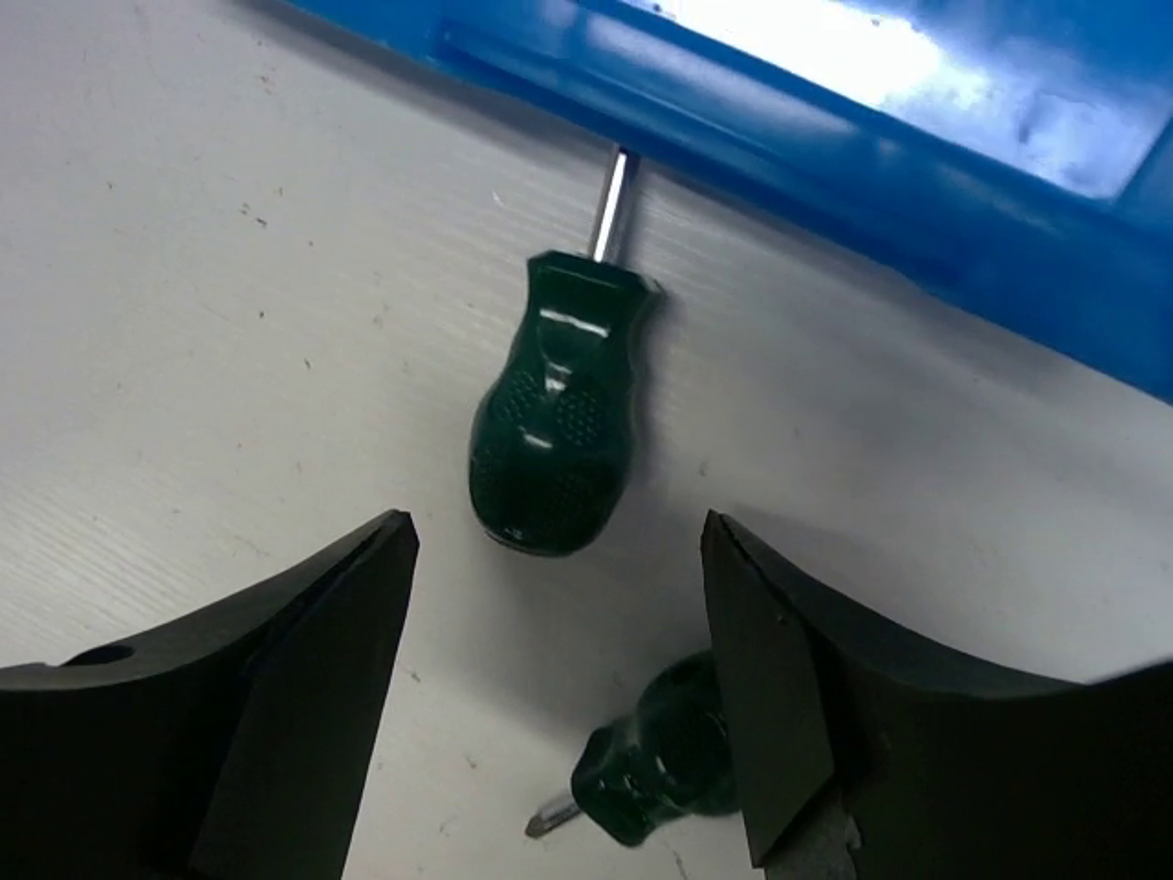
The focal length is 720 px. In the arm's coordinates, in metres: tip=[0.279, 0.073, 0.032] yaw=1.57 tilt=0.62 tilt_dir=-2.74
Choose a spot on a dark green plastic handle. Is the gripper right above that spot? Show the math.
Dark green plastic handle: at (561, 431)
Going straight down, the gripper lands at: (556, 530)
Error right in the image ≈ 0.003 m
Error up in the image ≈ 0.023 m
Image right, in the arm's axes = (cos(yaw), sin(yaw)) = (cos(1.57), sin(1.57)) = (0.001, 1.000)
Image up, in the arm's axes = (-sin(yaw), cos(yaw)) = (-1.000, 0.001)
Move = error right × image right + error up × image up = 0.003 × (0.001, 1.000) + 0.023 × (-1.000, 0.001) = (-0.023, 0.003) m
Goal = tip + move = (0.279, 0.073) + (-0.023, 0.003) = (0.256, 0.076) m
Distance to move = √((-0.023)² + 0.003²) = 0.023 m
Lined up (within 0.02 m)? 0.023 ≥ 0.02, so no
